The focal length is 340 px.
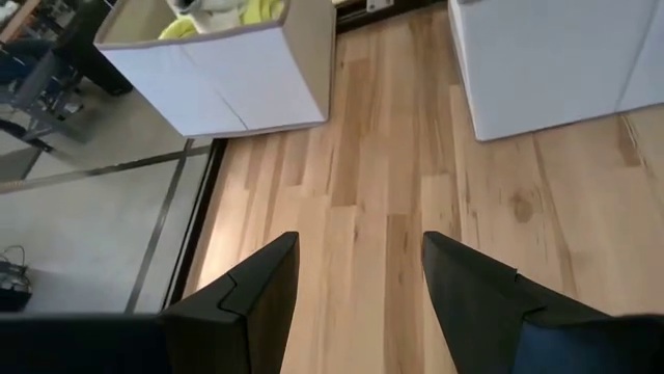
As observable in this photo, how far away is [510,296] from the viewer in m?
0.064

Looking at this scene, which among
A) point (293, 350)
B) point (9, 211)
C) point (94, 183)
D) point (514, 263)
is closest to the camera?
point (514, 263)

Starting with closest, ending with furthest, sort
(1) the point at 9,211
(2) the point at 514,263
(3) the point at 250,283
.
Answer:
(3) the point at 250,283 → (2) the point at 514,263 → (1) the point at 9,211

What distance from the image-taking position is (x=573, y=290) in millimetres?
313

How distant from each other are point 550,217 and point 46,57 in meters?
3.787

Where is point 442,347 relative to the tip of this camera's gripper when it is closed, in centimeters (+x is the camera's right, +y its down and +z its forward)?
(9.9, 13.9, 22.7)

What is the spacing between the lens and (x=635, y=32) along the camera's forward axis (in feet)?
0.928

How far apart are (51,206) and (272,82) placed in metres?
3.194

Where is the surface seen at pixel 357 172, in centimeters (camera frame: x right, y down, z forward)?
(3.3, -2.4, 48.6)

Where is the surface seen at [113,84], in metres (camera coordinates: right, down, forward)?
(-2.072, -0.986, 3.119)

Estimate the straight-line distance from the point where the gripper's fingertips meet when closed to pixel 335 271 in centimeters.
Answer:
32.7

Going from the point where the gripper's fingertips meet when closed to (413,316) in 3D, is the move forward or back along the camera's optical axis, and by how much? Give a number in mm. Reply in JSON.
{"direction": "forward", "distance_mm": 252}

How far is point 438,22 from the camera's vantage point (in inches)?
22.23

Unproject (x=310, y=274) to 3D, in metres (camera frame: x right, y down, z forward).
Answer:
(-0.031, 0.110, 0.438)

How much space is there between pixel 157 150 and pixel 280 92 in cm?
233.5

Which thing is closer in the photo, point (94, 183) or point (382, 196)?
point (382, 196)

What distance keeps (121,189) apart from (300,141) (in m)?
2.373

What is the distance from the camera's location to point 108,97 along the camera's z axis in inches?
129.99

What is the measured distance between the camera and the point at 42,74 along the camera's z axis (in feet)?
9.114

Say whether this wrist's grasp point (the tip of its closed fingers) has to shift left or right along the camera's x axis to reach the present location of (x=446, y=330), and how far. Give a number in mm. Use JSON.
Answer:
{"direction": "right", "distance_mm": 19}

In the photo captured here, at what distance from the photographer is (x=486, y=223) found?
1.233 ft

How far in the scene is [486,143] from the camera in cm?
42.3

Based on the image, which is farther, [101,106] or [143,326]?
[101,106]

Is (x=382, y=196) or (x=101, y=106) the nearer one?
(x=382, y=196)

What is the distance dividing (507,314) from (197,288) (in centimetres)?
52.1

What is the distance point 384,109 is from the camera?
52.2cm

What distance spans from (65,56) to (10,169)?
1.444 m
